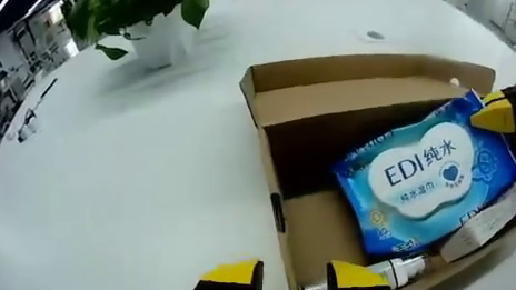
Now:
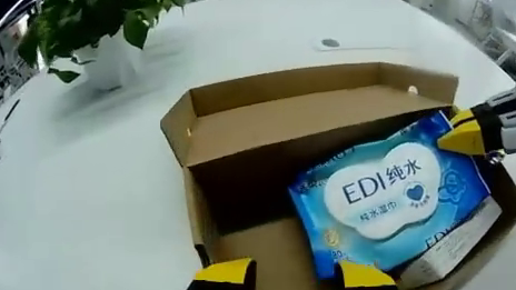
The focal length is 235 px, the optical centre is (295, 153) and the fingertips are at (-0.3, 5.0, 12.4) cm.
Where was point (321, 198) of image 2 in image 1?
[366, 180]
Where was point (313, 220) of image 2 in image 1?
[359, 201]
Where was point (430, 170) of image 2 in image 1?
[464, 150]
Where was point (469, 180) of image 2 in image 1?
[501, 159]
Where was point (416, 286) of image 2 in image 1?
[452, 259]
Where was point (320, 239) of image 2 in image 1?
[366, 219]
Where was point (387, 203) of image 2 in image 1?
[425, 184]
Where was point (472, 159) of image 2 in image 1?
[503, 138]
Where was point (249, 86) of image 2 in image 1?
[305, 67]
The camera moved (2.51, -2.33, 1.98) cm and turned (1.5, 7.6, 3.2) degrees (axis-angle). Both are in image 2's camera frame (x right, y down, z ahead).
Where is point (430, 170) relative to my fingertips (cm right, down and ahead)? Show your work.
Match in image 1: (464, 150)
Lens distortion: too large to triangulate
Depth: about 18.7 cm
Right of the camera: about 12.2 cm
Down from the camera: about 1.5 cm
Offset = (right, down, depth) - fingertips = (12.2, 1.5, 18.7) - (-0.3, 5.0, 12.4) = (12.5, -3.5, 6.3) cm
Between the fingers? no
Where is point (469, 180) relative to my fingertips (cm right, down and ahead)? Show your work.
Match in image 1: (501, 159)
Lens distortion: too large to triangulate
Depth: about 17.5 cm
Right of the camera: about 16.3 cm
Down from the camera: about 2.5 cm
Offset = (right, down, depth) - fingertips = (16.3, 2.5, 17.5) - (-0.3, 5.0, 12.4) = (16.6, -2.5, 5.1) cm
Between the fingers? no
